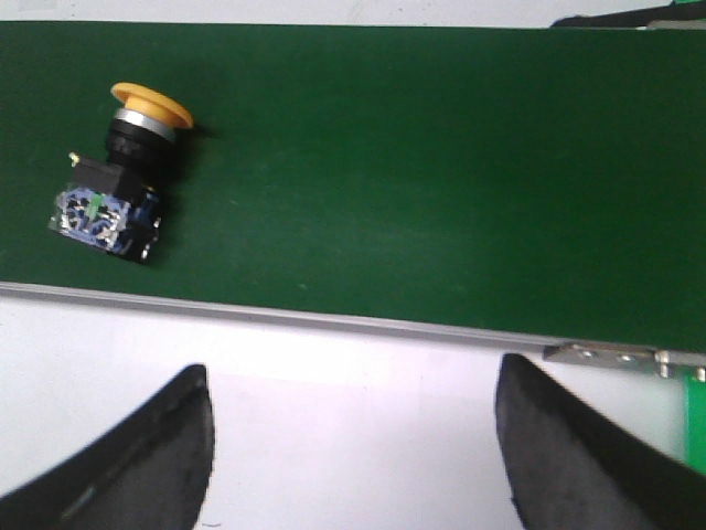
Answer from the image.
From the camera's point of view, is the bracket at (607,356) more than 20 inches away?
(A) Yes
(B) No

(B) No

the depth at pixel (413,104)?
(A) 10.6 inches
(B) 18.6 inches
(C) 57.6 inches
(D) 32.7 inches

(A) 10.6 inches

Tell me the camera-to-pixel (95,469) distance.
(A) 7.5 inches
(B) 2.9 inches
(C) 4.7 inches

(B) 2.9 inches

